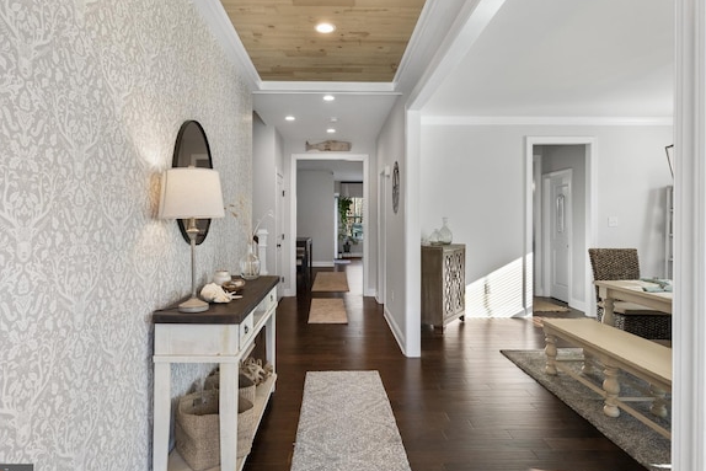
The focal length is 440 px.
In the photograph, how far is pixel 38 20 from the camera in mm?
1148

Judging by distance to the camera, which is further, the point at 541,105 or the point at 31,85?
the point at 541,105

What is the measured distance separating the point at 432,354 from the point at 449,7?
2826mm

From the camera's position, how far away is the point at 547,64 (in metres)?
3.78

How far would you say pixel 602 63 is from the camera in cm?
377

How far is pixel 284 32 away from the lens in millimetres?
3059

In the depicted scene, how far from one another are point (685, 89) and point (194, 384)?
98.2 inches

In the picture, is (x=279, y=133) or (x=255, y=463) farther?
(x=279, y=133)

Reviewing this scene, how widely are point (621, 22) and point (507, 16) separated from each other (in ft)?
2.73

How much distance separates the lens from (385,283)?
5.85m

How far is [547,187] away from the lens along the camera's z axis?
695cm

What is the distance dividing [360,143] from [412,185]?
3.04 metres

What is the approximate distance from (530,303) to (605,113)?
248 cm

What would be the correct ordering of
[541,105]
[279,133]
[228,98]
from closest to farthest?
[228,98] < [541,105] < [279,133]

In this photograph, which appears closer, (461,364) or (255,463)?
(255,463)

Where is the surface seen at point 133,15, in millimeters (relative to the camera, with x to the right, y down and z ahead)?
(-845, -847, 1679)

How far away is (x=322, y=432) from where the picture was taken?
253 centimetres

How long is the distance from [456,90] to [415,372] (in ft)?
9.11

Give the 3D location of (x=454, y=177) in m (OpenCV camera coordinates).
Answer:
(1.28, -0.73, 5.63)

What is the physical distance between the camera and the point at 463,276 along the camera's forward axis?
529 cm

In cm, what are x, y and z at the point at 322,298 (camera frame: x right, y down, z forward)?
(-47, 97, 691)

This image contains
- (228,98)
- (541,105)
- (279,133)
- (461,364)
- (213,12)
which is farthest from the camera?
(279,133)

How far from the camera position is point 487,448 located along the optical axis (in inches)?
95.0
